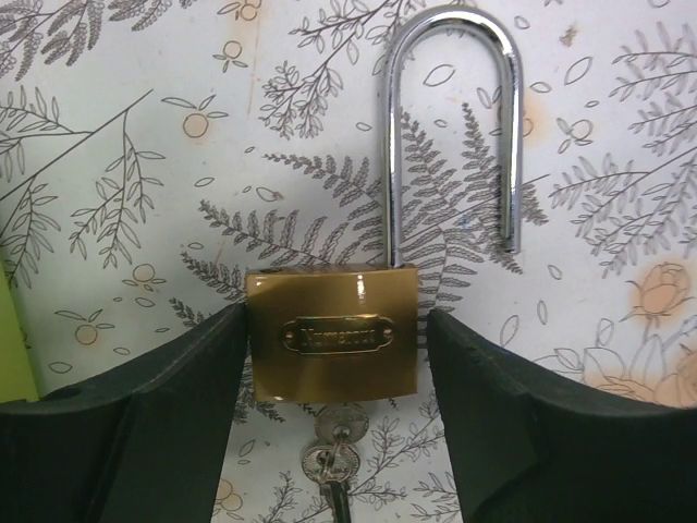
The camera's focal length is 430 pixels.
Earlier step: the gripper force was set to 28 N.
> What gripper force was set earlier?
The gripper force was set to 28 N.
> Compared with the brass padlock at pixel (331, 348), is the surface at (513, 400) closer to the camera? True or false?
true
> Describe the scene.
A brass padlock with its long silver shackle open lies between two dark gripper fingers, with keys just below it. The surface underneath is pale with a printed pattern of ferns, leaves and flowers. Part of a bright green object shows at the left edge.
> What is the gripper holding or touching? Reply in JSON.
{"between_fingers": "brass padlock", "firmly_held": "unclear"}
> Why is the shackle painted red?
The shackle isn't red; it is shiny silver metal.
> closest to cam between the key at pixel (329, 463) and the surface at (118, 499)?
surface at (118, 499)
